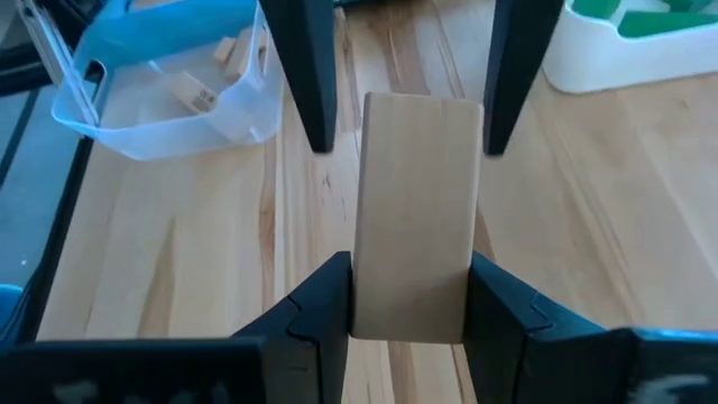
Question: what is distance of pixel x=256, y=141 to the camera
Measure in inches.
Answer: 14.5 inches.

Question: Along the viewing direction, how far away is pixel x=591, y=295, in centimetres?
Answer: 25.0 centimetres.

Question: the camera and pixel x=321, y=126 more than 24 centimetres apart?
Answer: No.

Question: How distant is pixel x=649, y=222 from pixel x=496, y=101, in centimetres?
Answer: 24.3 centimetres.

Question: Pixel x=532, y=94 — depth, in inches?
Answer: 12.9 inches.

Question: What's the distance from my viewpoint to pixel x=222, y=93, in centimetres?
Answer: 29.7 centimetres.

